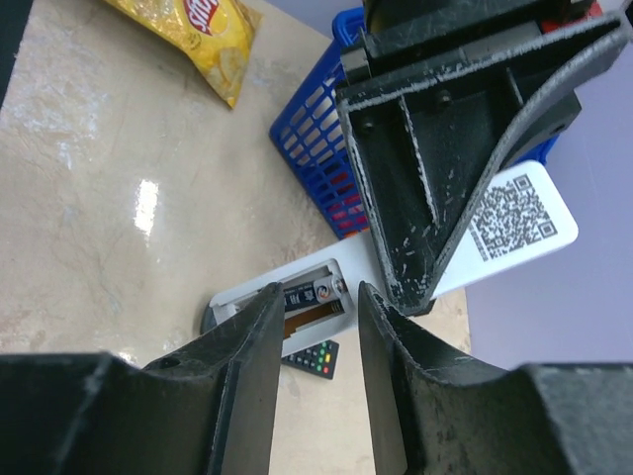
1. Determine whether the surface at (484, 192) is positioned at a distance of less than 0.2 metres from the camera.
Yes.
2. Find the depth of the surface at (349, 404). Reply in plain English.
Depth: 0.508 metres.
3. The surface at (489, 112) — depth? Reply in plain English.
Depth: 0.146 metres.
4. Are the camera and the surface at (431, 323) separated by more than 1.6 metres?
No.
